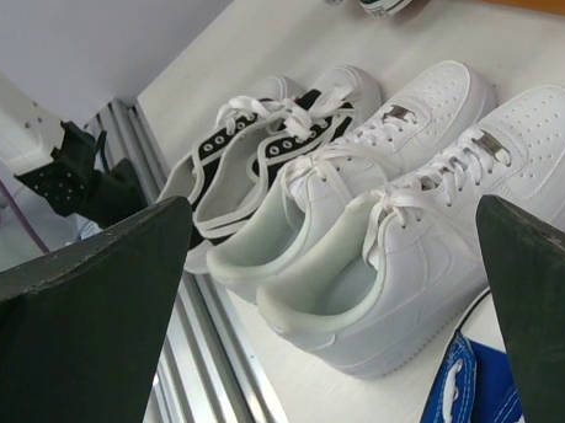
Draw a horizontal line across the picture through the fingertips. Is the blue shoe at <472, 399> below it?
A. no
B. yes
B
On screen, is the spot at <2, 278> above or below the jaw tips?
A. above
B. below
B
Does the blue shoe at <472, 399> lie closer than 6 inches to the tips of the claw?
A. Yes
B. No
B
